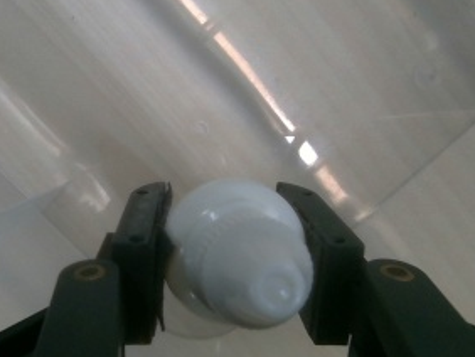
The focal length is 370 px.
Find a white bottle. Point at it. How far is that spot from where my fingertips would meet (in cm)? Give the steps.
Where the fingertips would meet: at (214, 214), depth ≈ 11.2 cm
White bottle: at (240, 256), depth ≈ 7.1 cm
Forward = object depth − fingertip depth = 7.1 − 11.2 = -4.1 cm
Right of the fingertips ≈ 0.2 cm
Down from the fingertips ≈ 0.5 cm
Distance = √(forward² + right² + down²) = √((-4.1)² + 0.2² + 0.5²) = 4.1 cm
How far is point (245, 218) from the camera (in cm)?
7.6
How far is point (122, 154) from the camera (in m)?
0.145
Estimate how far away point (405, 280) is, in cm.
6.9
